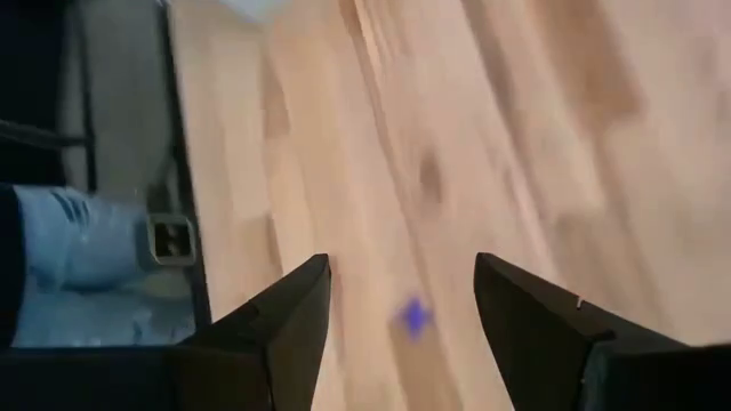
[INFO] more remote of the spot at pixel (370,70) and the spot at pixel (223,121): the spot at pixel (223,121)
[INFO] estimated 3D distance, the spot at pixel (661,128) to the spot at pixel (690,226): 2.6 in
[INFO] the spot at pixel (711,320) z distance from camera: 8.6 in
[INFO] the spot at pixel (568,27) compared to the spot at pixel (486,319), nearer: the spot at pixel (486,319)
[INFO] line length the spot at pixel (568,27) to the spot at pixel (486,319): 10.4 in
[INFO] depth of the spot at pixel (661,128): 9.5 in
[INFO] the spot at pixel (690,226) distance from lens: 9.0 in
